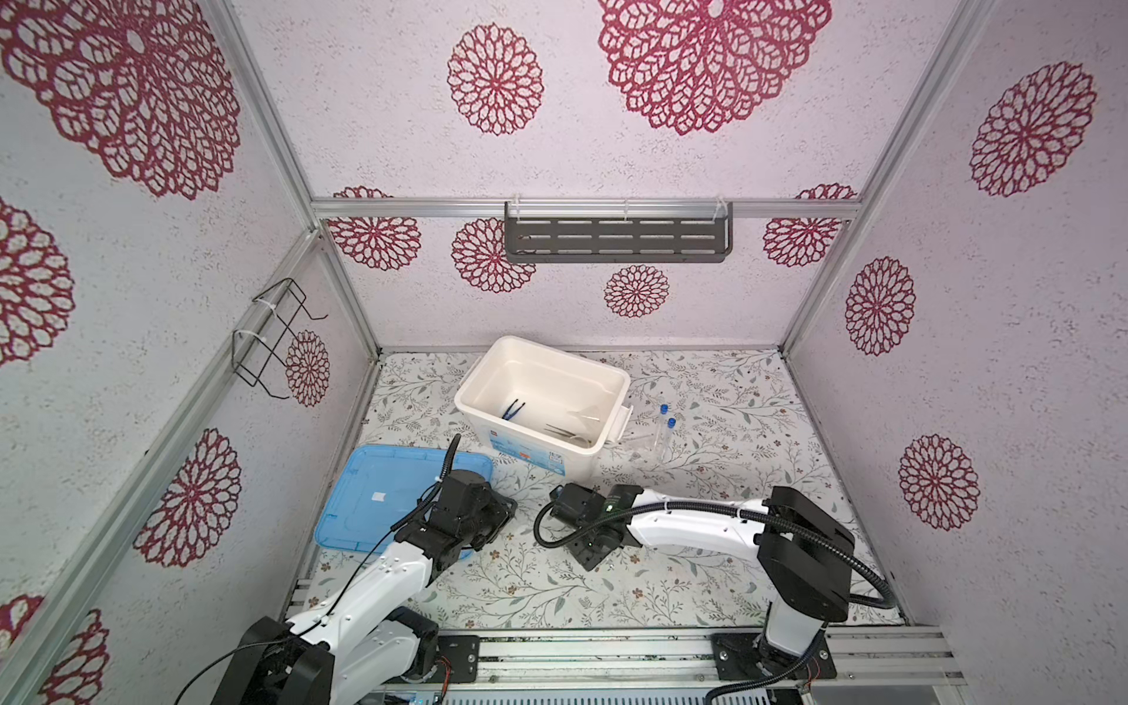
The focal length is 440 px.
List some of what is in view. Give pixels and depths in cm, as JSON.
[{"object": "white plastic storage bin", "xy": [525, 400], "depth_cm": 111.8}, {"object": "metal tweezers", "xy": [550, 427], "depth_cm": 106.4}, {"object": "blue pen dropper", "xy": [505, 416], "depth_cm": 108.5}]
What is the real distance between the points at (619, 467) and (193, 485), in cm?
77.3
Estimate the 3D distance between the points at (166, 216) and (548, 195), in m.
0.645
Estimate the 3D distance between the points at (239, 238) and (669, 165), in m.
0.820
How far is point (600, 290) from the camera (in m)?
1.146
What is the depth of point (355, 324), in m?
1.182
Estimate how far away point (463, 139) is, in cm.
85.9
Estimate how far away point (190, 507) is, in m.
0.664
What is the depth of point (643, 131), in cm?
84.9
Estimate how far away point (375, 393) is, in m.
1.158
